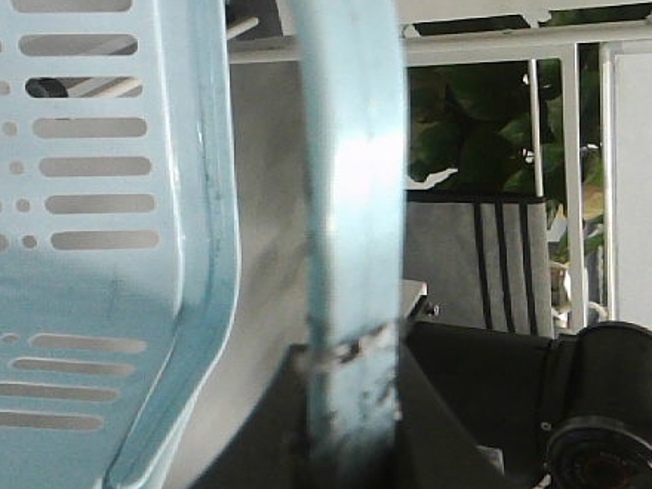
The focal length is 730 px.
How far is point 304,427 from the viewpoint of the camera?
9.4 centimetres

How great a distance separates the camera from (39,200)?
12.13 inches

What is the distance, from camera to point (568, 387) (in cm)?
39.9

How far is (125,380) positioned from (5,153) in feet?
0.346

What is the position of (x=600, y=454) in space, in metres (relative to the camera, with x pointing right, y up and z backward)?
(0.144, -0.109, -0.386)

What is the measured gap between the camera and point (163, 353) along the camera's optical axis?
30.6cm

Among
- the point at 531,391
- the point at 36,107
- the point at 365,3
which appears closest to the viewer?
the point at 365,3

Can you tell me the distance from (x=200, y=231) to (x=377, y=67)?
0.783 feet

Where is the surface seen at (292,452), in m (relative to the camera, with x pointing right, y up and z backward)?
(-0.004, -0.026, -0.093)

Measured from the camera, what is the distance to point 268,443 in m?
0.094

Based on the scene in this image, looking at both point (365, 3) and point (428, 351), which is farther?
point (428, 351)

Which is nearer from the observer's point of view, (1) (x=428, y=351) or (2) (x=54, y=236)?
(2) (x=54, y=236)

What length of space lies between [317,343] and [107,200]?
23.5cm

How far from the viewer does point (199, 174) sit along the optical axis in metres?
0.306

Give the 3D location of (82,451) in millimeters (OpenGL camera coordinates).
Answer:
(-84, -71, -260)

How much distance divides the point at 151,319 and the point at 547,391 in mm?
215

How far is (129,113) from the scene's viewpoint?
0.964 feet

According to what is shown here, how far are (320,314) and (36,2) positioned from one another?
9.41 inches

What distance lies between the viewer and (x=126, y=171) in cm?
30.1

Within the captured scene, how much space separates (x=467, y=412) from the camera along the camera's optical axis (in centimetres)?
40.0

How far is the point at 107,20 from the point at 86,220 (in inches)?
3.22

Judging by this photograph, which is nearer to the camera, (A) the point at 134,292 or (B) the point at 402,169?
(B) the point at 402,169

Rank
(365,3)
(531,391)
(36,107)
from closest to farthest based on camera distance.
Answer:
(365,3) → (36,107) → (531,391)
